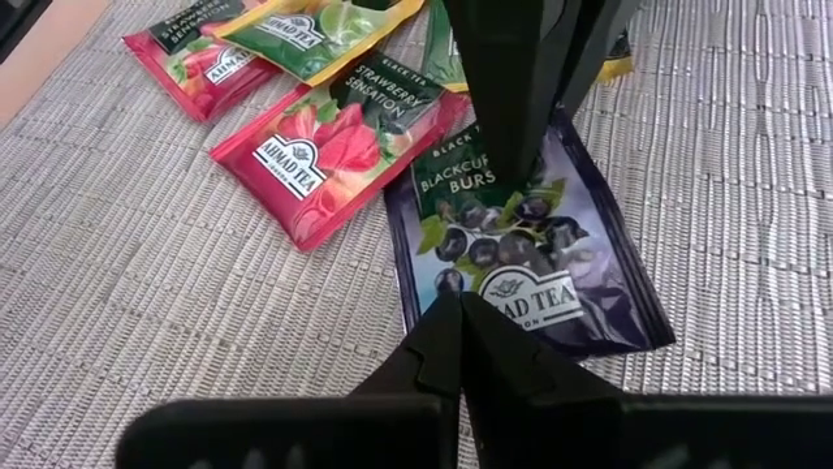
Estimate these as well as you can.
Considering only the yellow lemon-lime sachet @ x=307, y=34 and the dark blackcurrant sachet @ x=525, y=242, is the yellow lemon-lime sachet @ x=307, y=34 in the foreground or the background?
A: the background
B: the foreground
A
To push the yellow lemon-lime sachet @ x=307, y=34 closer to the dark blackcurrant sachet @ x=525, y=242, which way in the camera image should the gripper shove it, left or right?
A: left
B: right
B
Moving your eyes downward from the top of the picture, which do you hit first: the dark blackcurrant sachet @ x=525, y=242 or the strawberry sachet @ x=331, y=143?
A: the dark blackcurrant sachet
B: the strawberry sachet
B
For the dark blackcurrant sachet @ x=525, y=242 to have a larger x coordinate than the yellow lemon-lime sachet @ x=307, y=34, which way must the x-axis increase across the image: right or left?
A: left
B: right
B
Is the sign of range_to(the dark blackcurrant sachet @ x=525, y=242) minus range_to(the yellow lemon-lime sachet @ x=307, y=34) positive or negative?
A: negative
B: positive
A
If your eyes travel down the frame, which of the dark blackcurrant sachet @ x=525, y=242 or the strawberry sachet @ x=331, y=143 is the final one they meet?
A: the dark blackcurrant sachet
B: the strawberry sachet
A
